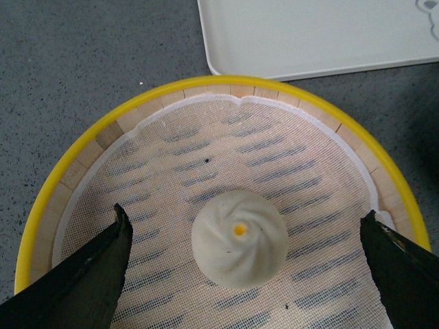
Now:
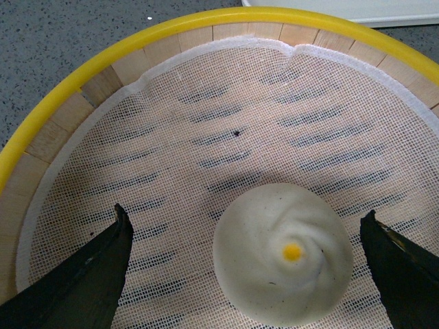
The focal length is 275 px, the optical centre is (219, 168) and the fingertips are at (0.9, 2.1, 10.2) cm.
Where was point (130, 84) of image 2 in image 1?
[129, 132]
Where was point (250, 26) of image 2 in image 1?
[208, 87]
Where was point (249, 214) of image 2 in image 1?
[212, 210]
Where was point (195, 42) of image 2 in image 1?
[173, 100]
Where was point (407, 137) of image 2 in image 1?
[327, 153]
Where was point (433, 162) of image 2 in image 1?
[346, 168]
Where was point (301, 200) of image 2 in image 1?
[247, 198]
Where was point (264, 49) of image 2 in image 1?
[221, 101]
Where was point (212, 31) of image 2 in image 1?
[183, 93]
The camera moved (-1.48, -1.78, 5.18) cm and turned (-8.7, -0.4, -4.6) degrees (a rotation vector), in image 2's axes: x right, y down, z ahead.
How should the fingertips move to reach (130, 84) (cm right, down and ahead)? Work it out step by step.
Match in image 1: (129, 132)
Lens distortion: small
With the camera's turn undone = (129, 132) rotated by (8.7, 0.4, 4.6) degrees = (133, 81)
Disparity in x = 133 − 130 = 3 px, too small to triangulate
Depth ≈ 13.5 cm
Right of the camera = (x − centre x) × depth ÷ focal length = (130 − 219) × 13.5 ÷ 275 = -4.4 cm
Down from the camera = (y − centre y) × depth ÷ focal length = (84 − 168) × 13.5 ÷ 275 = -4.1 cm
From the fingertips = (right, down, depth) − fingertips = (-4.4, -4.1, 13.5) − (0.9, 2.1, 10.2) = (-5.3, -6.2, 3.3) cm
Would closing now pinch that exact spot? no
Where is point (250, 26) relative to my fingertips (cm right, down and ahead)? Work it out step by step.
Match in image 1: (208, 87)
Lens distortion: small
With the camera's turn undone = (208, 87) rotated by (8.7, 0.4, 4.6) degrees = (218, 39)
Disparity in x = 218 − 250 = -32 px
Pixels from centre = 218 − 219 = -1 px
Depth = (focal length × move right − pixels from centre × move ahead) ÷ disparity = (275 × (-1.48) − (-1) × 5.18) ÷ (-32) = (-407 − (-5.18)) ÷ (-32) = -401.82 ÷ (-32) = 12.6 cm
Right of the camera = (x − centre x) × depth ÷ focal length = (250 − 219) × 12.6 ÷ 275 = 1.4 cm
Down from the camera = (y − centre y) × depth ÷ focal length = (26 − 168) × 12.6 ÷ 275 = -6.5 cm
From the fingertips = (right, down, depth) − fingertips = (1.4, -6.5, 12.6) − (0.9, 2.1, 10.2) = (0.5, -8.6, 2.4) cm
Would closing now pinch that exact spot? no
